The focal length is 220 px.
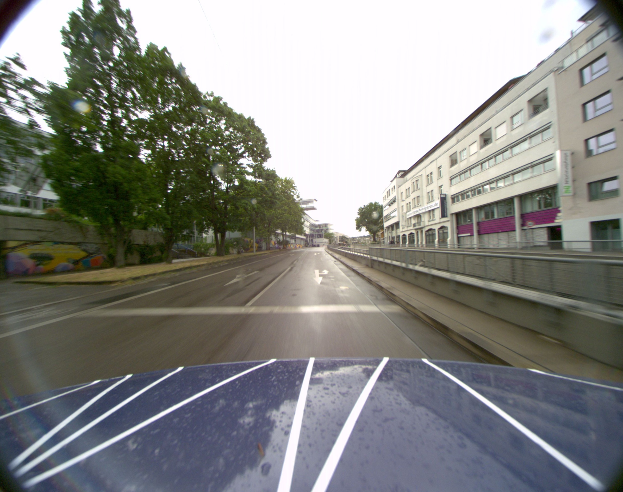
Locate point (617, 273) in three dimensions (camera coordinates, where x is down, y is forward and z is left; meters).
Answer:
(0.93, 8.06, -11.22)

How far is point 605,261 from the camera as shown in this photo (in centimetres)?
840

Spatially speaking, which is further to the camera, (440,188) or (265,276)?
(440,188)

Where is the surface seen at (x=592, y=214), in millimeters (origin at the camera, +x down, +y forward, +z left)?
(-2763, 17880, -22848)

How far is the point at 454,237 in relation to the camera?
35757 millimetres

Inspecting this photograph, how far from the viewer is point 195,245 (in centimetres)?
3687

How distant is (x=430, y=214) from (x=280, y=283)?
41.5 meters

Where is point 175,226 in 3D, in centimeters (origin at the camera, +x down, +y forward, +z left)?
(-161, 1580, 993)

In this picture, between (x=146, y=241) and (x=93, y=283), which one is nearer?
(x=93, y=283)

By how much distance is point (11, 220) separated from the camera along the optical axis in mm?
13866

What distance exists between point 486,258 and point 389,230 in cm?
5391

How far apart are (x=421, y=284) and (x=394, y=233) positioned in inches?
2449

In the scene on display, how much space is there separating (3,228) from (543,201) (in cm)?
4379

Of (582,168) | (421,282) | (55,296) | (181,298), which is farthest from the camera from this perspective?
(582,168)

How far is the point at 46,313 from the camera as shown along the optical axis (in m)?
5.88

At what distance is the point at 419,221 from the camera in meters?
47.1

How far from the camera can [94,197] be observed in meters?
12.7

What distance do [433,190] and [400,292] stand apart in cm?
4155

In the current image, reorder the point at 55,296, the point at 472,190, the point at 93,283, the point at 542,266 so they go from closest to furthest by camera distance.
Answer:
the point at 55,296, the point at 93,283, the point at 542,266, the point at 472,190

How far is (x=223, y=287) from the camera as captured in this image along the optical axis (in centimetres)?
900

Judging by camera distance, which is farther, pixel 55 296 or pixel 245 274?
pixel 245 274

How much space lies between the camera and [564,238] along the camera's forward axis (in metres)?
19.9

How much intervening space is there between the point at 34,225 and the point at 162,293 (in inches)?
607
